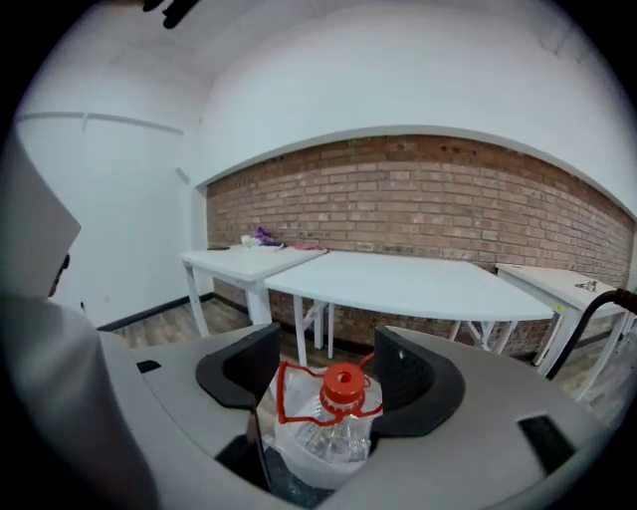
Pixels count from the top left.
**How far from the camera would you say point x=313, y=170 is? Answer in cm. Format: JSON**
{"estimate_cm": 91.9}

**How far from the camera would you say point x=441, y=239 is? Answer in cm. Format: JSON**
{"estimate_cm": 68.6}

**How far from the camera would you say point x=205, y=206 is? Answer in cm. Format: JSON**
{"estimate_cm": 153.3}

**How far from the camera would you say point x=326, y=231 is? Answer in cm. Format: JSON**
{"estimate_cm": 94.6}

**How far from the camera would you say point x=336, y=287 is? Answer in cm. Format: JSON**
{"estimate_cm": 38.7}

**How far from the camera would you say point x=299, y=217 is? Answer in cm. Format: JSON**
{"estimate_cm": 101.5}

